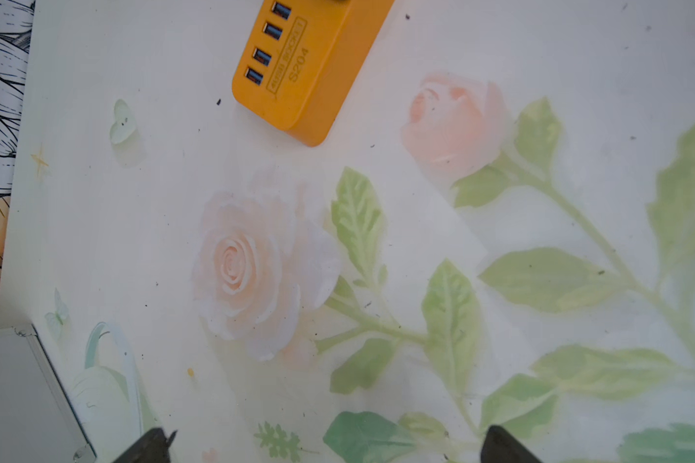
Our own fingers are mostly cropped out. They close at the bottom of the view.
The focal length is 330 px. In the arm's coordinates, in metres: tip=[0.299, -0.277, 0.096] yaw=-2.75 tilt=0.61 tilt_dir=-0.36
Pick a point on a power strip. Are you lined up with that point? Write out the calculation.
Power strip: at (314, 33)
Where the gripper would land if it went straight down: (405, 352)
Gap right in the image ≈ -0.039 m
Gap up in the image ≈ 0.147 m
Image right, in the arm's axes = (cos(yaw), sin(yaw)) = (cos(-2.75), sin(-2.75)) = (-0.924, -0.382)
Image up, in the arm's axes = (-sin(yaw), cos(yaw)) = (0.382, -0.924)
Move = gap right × image right + gap up × image up = -0.039 × (-0.924, -0.382) + 0.147 × (0.382, -0.924) = (0.092, -0.121) m
Goal = tip + move = (0.299, -0.277) + (0.092, -0.121) = (0.391, -0.398) m
Distance to move = √(0.092² + (-0.121)²) = 0.152 m
Lined up (within 0.02 m)? 0.152 ≥ 0.02, so no
